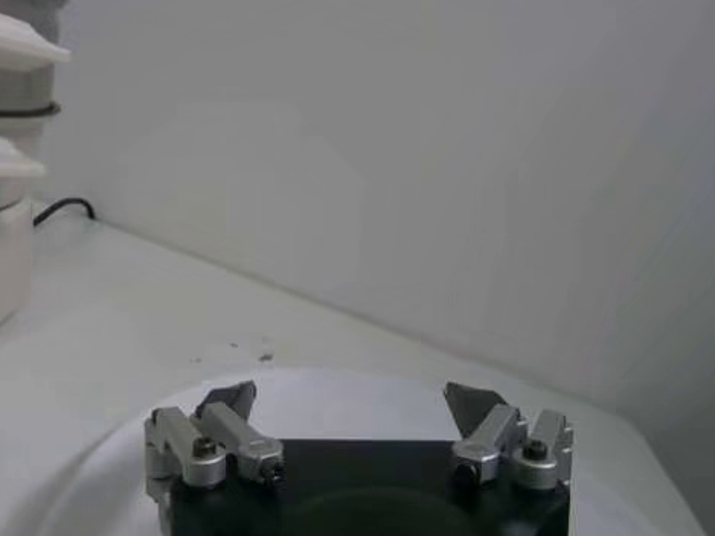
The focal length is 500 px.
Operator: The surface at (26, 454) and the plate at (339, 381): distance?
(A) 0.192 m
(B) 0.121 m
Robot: A
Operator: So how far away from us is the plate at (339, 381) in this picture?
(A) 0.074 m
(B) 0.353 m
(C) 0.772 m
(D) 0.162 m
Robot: B
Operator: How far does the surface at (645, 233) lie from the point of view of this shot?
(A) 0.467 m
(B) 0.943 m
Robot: A
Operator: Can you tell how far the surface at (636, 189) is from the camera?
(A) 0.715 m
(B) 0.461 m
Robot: B
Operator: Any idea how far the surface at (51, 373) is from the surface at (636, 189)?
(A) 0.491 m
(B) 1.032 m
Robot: A
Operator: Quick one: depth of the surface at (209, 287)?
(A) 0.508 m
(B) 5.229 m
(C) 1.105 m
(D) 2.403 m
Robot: A
